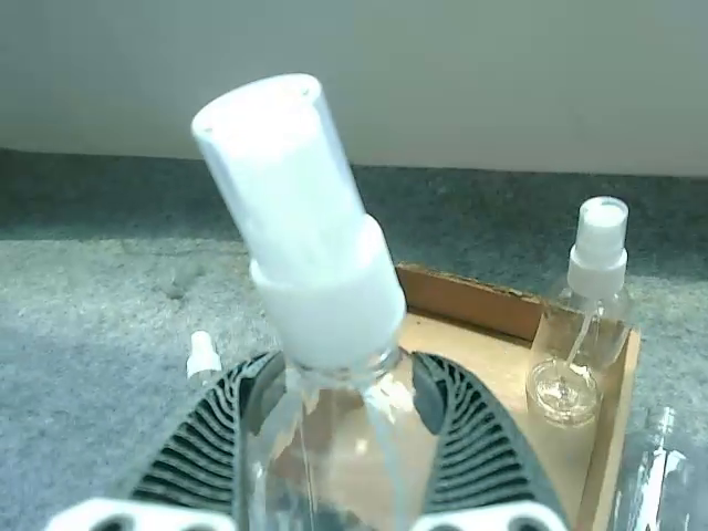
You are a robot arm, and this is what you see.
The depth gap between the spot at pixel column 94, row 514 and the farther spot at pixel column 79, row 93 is 44 centimeters.
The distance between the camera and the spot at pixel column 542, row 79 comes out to 38 centimeters.
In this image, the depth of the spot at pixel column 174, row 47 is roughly 44 centimeters.
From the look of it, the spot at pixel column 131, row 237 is 46 centimeters from the camera.
